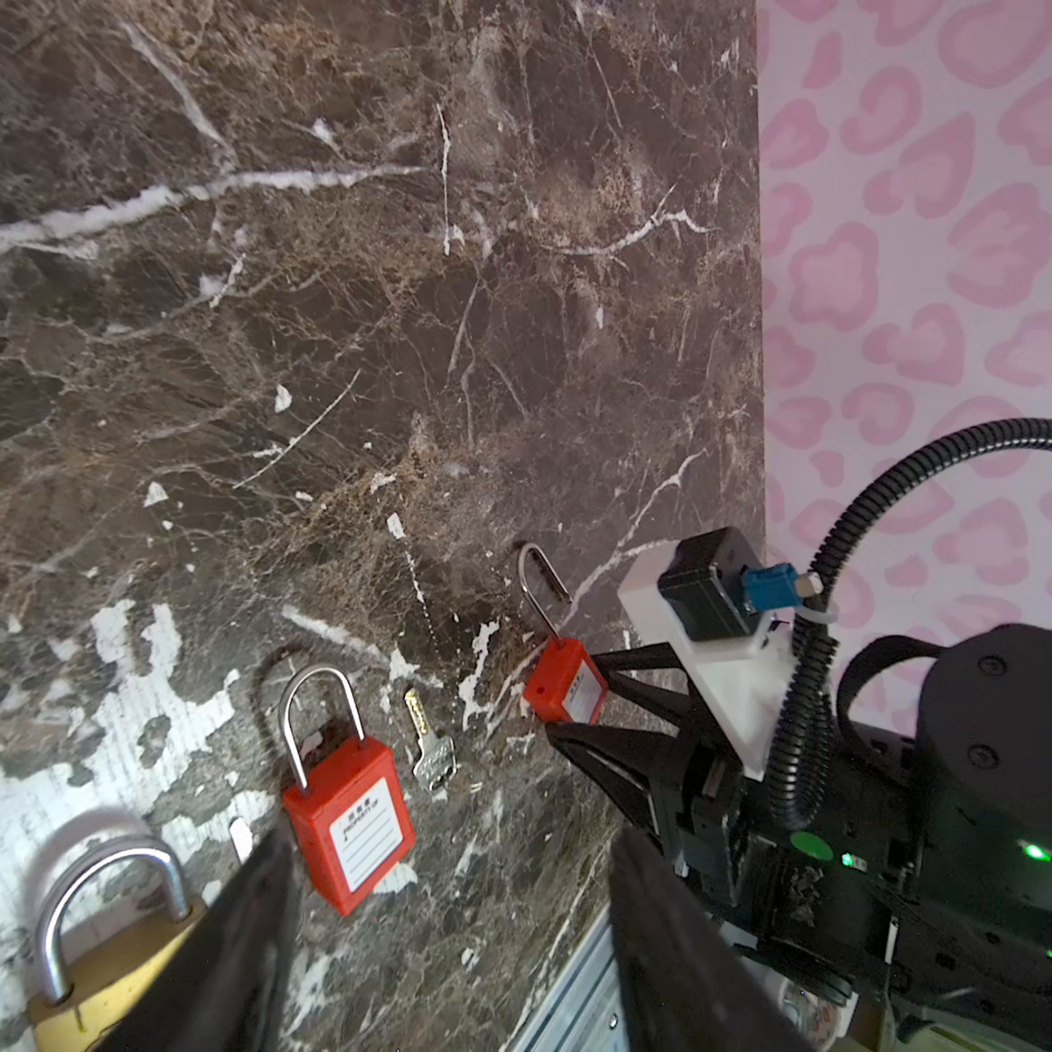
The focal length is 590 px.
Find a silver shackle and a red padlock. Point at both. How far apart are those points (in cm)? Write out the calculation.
Silver shackle: at (135, 845), depth ≈ 17.1 cm
Red padlock: at (345, 805), depth ≈ 21.3 cm
Difference in the image plane ≈ 5.4 cm
Depth difference = 21.3 − 17.1 = 4.2 cm
Distance = √(difference in the image plane² + depth difference²) = √(5.4² + 4.2²) = 6.8 cm
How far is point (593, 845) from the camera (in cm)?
38.8
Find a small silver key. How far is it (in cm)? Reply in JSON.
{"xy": [433, 769], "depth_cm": 27.1}
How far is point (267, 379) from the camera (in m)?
0.20
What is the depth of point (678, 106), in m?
0.40
